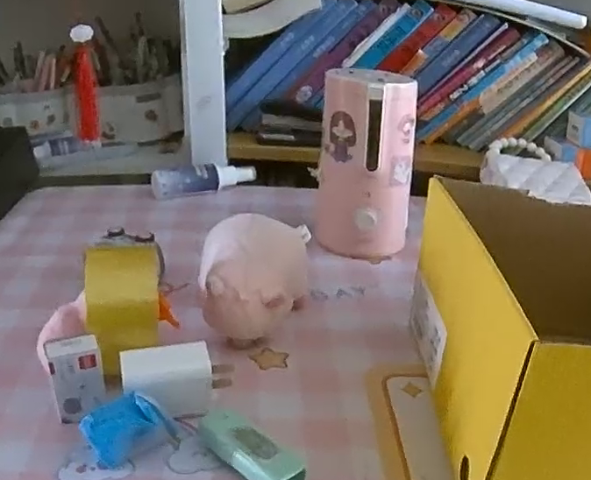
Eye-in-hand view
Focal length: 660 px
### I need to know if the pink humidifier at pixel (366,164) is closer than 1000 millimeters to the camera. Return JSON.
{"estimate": true}

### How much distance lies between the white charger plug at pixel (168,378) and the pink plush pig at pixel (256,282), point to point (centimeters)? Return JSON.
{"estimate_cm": 10.1}

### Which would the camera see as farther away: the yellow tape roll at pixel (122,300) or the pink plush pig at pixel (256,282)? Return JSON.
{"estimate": "pink plush pig"}

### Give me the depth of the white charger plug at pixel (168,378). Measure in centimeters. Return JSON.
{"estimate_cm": 36.4}

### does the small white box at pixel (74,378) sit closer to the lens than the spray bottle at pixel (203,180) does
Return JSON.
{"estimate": true}

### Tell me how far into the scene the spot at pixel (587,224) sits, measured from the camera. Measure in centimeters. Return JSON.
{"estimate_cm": 47.3}

